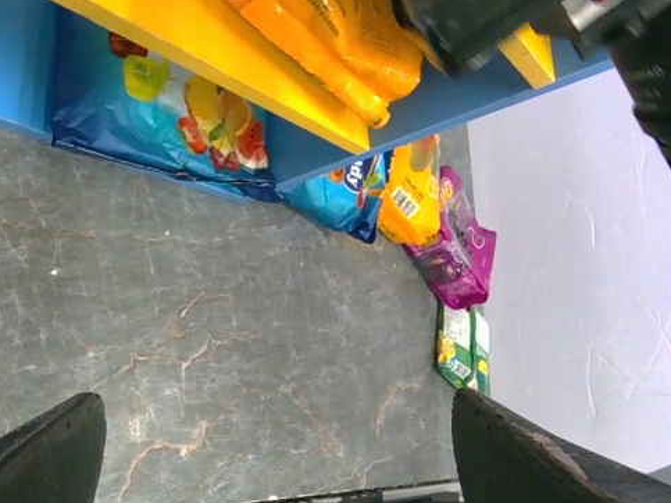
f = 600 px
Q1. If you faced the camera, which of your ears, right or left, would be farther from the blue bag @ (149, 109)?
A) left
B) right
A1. A)

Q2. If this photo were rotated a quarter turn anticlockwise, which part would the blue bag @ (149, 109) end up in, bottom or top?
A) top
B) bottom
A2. B)

